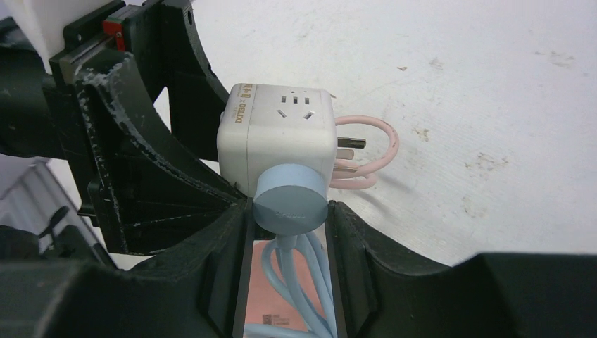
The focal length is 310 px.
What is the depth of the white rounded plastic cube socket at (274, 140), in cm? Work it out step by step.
Real size ≈ 5.5 cm
Edge pixels: (217, 140), (336, 140)
Apparent size = 336 − 217 = 119 px
Distance = focal length × real size / apparent size = 310 × 5.5 / 119 = 14.3 cm
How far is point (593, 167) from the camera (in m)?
0.274
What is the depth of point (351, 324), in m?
0.081
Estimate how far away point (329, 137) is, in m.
0.142
